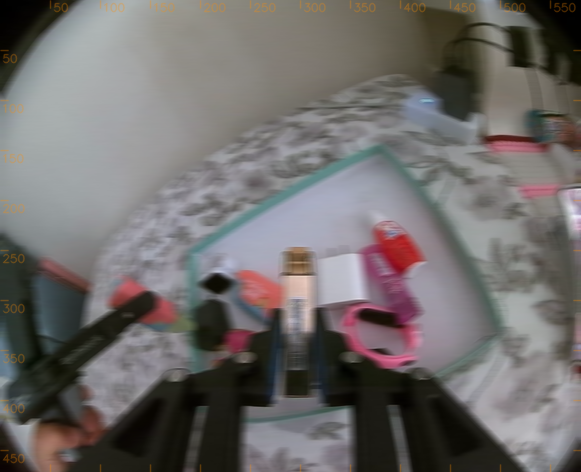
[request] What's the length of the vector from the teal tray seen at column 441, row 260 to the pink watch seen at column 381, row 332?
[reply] Straight-line distance, the teal tray seen at column 441, row 260 to the pink watch seen at column 381, row 332: 0.085 meters.
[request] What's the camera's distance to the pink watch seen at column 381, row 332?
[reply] The pink watch seen at column 381, row 332 lies at roughly 0.173 meters from the camera.
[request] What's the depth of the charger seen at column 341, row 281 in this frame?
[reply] The charger seen at column 341, row 281 is at a depth of 0.181 meters.
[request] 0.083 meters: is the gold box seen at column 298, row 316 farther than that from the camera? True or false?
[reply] True
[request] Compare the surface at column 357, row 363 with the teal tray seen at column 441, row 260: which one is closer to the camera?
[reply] Looking at the surface at column 357, row 363 and the teal tray seen at column 441, row 260, the camera sits closer to the surface at column 357, row 363.
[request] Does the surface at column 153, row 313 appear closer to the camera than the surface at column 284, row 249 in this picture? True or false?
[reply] True
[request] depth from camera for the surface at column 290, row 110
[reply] The camera is separated from the surface at column 290, row 110 by 0.410 meters.
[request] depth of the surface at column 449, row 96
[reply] The range from the camera to the surface at column 449, row 96 is 0.166 meters.
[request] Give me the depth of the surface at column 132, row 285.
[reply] The camera is separated from the surface at column 132, row 285 by 0.160 meters.
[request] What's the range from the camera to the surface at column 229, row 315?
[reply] By my estimate, the surface at column 229, row 315 is 0.254 meters from the camera.
